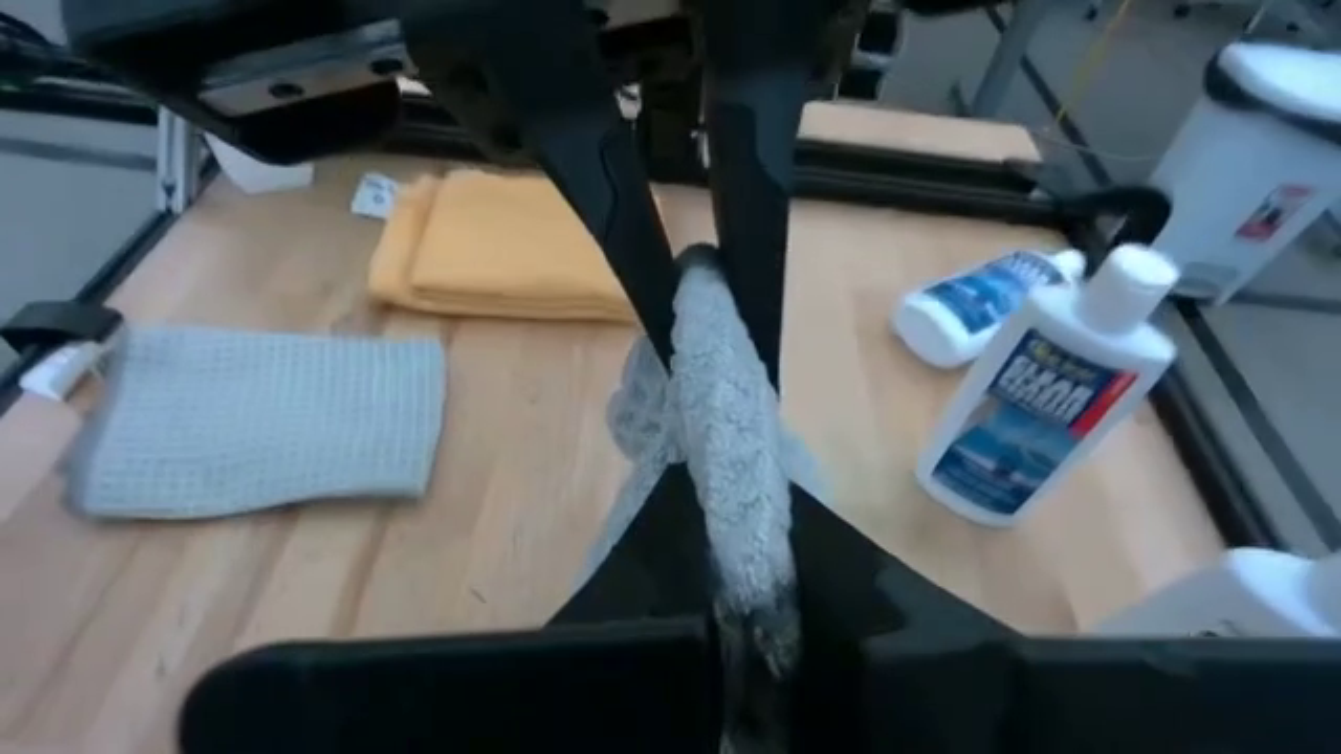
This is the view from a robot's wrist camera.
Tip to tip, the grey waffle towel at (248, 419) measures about 17.2 centimeters.
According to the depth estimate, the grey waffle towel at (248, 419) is 34.9 centimeters from the camera.
